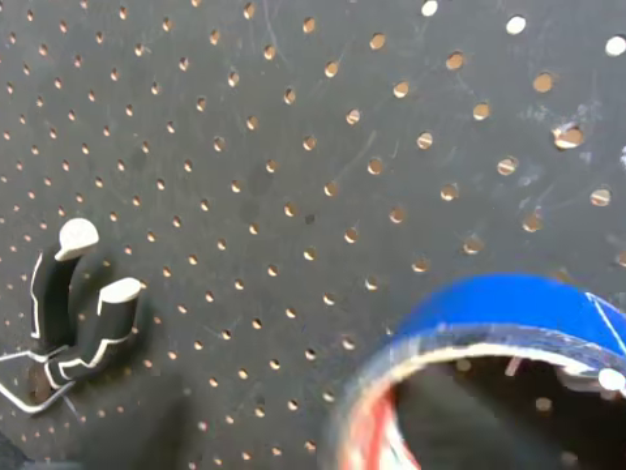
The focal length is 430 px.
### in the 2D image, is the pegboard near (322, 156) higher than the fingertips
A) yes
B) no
A)

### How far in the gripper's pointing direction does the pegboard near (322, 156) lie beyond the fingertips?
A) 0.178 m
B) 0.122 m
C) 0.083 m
C)

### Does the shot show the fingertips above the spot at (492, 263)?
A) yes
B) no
B)

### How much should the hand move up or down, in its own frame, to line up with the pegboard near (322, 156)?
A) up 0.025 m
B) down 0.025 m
A)

